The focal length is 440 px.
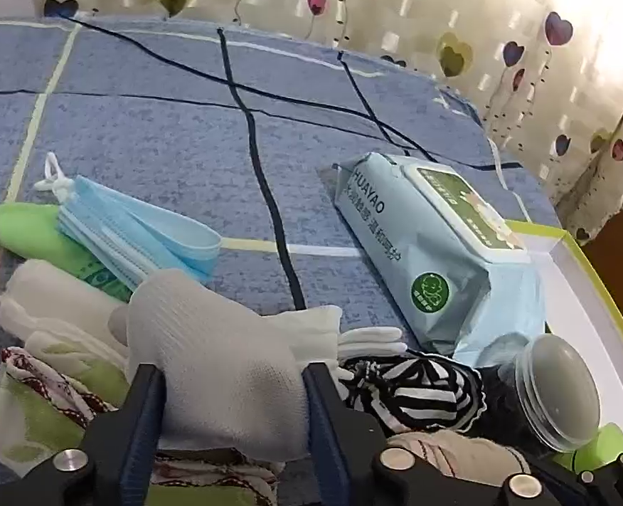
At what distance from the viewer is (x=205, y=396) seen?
10.8 cm

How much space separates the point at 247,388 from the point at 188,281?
1.70 inches

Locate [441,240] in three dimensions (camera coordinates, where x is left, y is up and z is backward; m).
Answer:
(-0.076, 0.008, -0.247)

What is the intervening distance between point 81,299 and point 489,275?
205 millimetres

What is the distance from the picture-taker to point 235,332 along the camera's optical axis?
0.122 m

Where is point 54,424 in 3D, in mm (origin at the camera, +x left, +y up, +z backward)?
(84, -58, -120)

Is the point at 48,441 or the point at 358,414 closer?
the point at 358,414

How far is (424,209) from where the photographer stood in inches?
10.20

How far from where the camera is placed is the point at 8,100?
0.264 m

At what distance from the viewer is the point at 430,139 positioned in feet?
1.626

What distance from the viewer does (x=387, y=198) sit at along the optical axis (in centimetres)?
27.6

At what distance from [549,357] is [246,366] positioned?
0.183 metres

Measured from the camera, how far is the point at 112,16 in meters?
0.424

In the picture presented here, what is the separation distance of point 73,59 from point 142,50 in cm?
7.5

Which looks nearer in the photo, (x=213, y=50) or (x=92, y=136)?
(x=92, y=136)

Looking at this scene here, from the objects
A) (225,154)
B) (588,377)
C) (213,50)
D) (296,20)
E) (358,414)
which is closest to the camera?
(358,414)

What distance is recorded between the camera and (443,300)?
24.8cm

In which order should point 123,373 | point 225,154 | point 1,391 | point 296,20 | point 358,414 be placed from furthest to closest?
point 296,20 → point 225,154 → point 123,373 → point 1,391 → point 358,414

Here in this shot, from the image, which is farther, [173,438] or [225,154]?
[225,154]

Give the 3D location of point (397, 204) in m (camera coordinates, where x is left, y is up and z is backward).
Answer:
(-0.054, 0.030, -0.269)

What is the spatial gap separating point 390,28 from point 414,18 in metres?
0.043

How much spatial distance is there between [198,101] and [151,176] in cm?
11.7

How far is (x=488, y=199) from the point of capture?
0.448m
